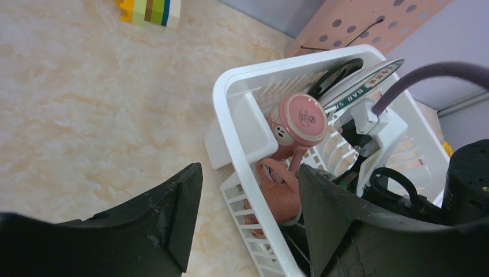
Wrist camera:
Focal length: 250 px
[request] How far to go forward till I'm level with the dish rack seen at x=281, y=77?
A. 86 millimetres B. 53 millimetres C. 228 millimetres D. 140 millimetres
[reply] C
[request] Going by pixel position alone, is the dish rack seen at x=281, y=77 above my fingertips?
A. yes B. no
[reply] A
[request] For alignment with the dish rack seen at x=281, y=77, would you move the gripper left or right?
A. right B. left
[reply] A
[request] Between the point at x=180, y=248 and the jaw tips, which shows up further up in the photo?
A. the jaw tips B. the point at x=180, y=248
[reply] A
